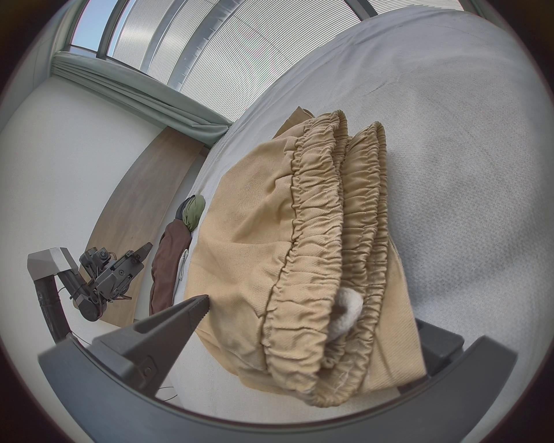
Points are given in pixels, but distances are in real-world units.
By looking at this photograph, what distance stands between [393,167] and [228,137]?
34.09 inches

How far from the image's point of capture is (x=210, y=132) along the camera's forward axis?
104.7 cm

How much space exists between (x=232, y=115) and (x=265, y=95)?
54.6 cm

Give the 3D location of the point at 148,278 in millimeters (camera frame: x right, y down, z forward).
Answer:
(-745, 330, 671)

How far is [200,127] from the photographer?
99.1 centimetres

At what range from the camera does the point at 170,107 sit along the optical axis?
32.31 inches

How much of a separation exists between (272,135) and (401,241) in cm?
26.2

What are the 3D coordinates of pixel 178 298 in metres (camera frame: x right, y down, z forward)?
(-0.245, 0.191, 0.308)

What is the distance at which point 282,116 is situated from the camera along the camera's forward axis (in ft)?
0.85

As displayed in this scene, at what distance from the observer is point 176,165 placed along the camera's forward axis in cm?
98.6

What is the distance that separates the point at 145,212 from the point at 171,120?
766 millimetres

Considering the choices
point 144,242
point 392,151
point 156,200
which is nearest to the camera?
point 392,151

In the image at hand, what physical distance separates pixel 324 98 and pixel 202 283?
270mm

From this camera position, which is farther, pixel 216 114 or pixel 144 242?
pixel 216 114

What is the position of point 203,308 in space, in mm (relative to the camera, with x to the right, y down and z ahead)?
(-48, 57, 84)

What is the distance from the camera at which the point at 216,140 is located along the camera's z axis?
43.88 inches

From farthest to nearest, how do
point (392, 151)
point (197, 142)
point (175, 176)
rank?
point (197, 142)
point (175, 176)
point (392, 151)

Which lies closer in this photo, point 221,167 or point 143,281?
point 221,167

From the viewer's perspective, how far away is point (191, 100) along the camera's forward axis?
2.755 ft

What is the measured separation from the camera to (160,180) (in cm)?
87.4

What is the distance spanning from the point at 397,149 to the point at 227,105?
1334mm

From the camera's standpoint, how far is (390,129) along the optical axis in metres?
0.08

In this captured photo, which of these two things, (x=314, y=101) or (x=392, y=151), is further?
(x=314, y=101)
